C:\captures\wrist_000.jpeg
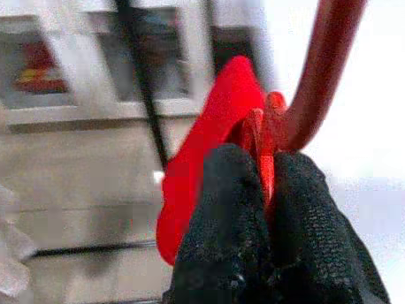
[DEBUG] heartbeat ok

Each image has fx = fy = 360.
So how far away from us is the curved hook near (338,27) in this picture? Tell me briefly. Estimated at 54 millimetres.
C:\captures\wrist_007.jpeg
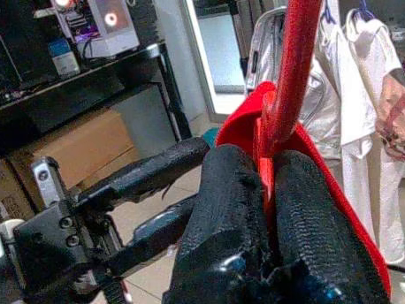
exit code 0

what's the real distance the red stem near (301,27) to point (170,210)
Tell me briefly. Close to 172 millimetres.
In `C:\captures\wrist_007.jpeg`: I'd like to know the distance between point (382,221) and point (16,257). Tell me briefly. 818 millimetres or so.
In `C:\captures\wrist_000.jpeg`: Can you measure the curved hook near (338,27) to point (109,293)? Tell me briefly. About 891 millimetres apart.
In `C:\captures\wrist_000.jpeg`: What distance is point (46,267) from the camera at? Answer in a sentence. Point (46,267) sits about 900 millimetres away.
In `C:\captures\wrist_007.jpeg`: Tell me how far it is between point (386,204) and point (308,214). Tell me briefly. Roughly 830 millimetres in a straight line.
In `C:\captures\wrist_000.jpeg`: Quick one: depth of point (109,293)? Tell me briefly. Looks like 844 millimetres.
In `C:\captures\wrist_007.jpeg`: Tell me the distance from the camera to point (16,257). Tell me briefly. Around 186 millimetres.
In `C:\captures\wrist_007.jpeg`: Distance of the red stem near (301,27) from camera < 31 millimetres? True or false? False
